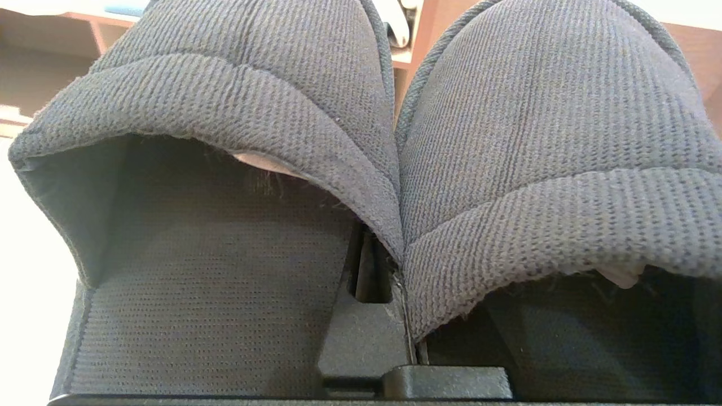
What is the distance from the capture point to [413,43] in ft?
2.903

